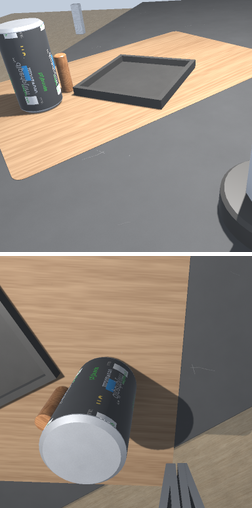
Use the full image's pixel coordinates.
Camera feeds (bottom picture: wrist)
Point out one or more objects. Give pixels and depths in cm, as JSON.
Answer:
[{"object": "cylinder", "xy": [50, 407], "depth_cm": 29.7}, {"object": "can", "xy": [91, 424], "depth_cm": 21.2}]

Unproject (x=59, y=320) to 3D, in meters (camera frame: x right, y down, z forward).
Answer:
(-0.066, -0.062, 0.308)

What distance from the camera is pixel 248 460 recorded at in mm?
1248

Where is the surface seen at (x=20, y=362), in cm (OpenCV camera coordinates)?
(-11.1, -2.1, 32.9)

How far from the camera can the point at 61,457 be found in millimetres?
227

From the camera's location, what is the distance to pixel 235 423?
3.846 ft

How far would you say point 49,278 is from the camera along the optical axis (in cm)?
29.2

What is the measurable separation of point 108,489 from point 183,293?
125.9 centimetres

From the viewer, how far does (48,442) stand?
0.728 ft

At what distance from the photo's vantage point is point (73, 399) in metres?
0.235

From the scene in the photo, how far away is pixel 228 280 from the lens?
0.900 ft

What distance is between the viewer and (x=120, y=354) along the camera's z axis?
1.040 ft
